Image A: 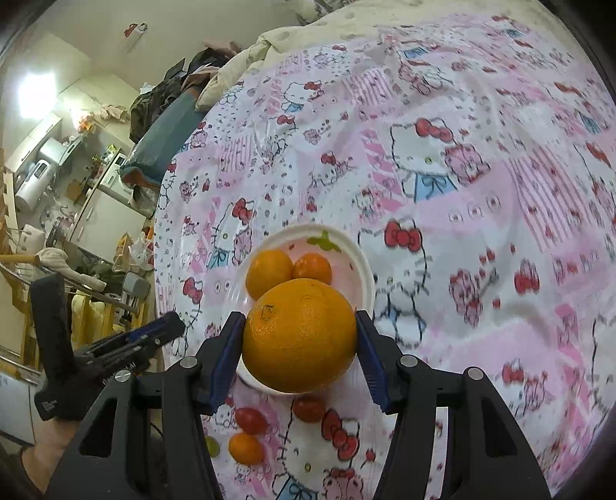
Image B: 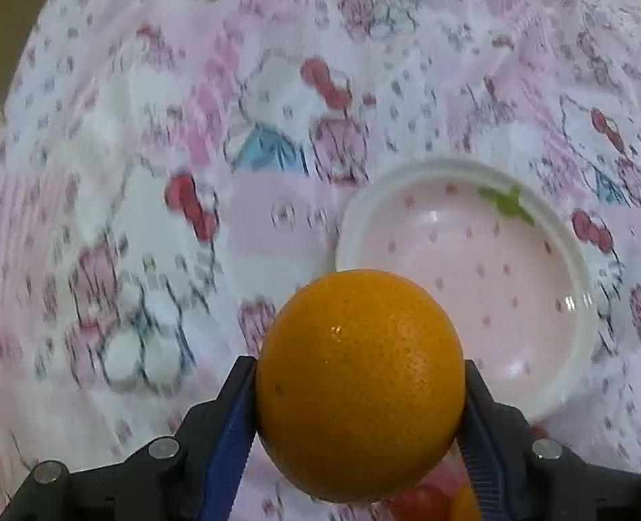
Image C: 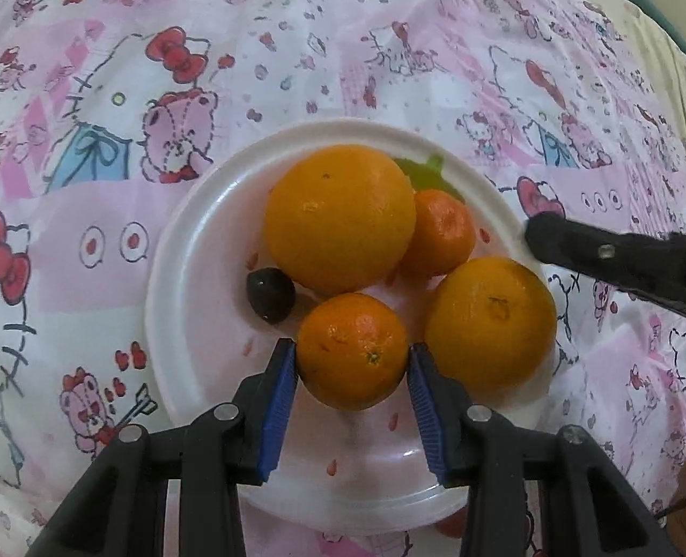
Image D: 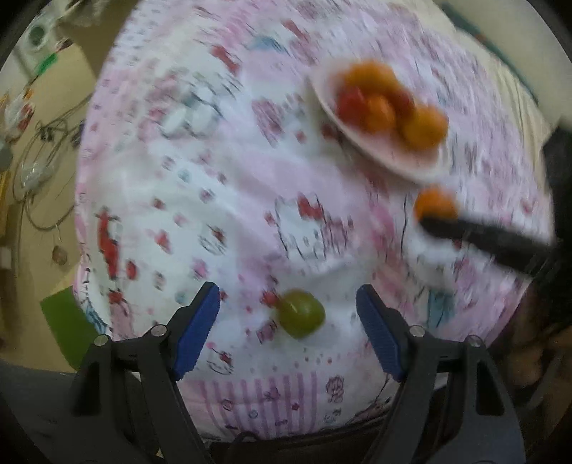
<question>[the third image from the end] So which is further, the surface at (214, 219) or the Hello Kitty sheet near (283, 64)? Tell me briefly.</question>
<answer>The Hello Kitty sheet near (283, 64), by depth.</answer>
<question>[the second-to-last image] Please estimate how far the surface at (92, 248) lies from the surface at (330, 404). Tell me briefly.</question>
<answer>Roughly 12.2 cm.</answer>
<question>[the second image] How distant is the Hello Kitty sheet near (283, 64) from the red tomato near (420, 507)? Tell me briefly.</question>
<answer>approx 33.5 cm</answer>
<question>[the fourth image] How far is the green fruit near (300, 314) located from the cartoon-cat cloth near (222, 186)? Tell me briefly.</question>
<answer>Just about 10.2 cm.</answer>
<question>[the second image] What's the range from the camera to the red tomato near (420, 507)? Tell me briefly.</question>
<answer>19.6 cm, roughly.</answer>
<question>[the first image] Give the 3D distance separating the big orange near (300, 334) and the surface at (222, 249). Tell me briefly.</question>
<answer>I'd say 30.7 cm.</answer>
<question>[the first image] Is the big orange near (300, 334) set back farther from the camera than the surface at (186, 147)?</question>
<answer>Nope.</answer>
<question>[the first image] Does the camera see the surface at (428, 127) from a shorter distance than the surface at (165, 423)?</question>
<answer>Nope.</answer>
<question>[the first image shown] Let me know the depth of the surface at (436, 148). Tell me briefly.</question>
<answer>Roughly 22.8 cm.</answer>
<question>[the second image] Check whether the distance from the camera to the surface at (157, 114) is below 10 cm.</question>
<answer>Nope.</answer>
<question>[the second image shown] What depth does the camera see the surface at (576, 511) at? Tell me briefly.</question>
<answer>Looks like 4.9 cm.</answer>
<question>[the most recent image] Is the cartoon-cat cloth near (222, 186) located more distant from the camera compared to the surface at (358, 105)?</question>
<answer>Nope.</answer>
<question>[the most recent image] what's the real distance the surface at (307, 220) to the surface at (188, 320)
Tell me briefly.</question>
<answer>Approximately 11.7 cm.</answer>
